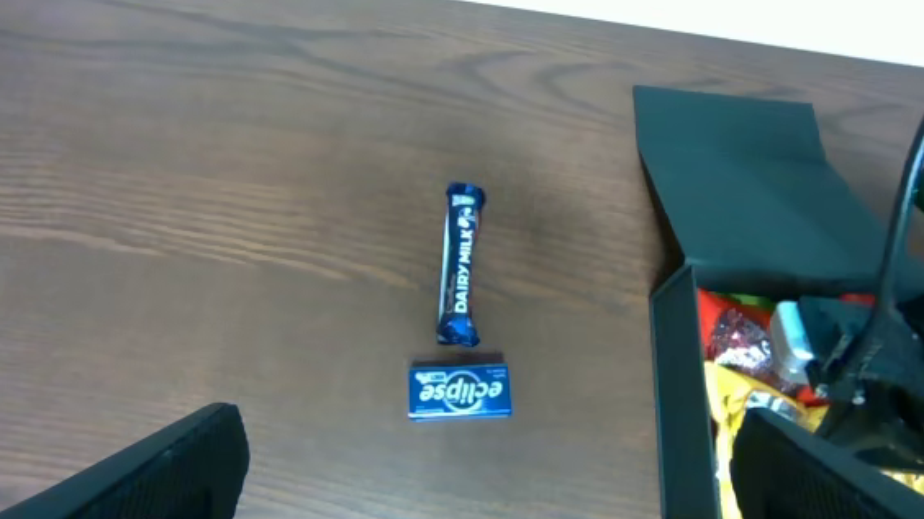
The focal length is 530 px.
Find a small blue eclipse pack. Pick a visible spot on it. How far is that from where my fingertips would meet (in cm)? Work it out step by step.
Where the fingertips would meet: pixel (480, 434), depth ≈ 9.5 cm
Small blue eclipse pack: pixel (461, 392), depth ≈ 40.1 cm
Forward = object depth - fingertip depth = 40.1 - 9.5 = 30.6 cm
Right of the fingertips ≈ -1.7 cm
Down from the fingertips ≈ 7.6 cm
Distance = √(forward² + right² + down²) = √(30.6² + (-1.7)² + 7.6²) = 31.6 cm
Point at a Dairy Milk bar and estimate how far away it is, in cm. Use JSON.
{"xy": [462, 266], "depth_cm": 43.5}
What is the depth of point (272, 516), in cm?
37.7
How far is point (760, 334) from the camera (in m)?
0.40
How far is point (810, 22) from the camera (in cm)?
59.0
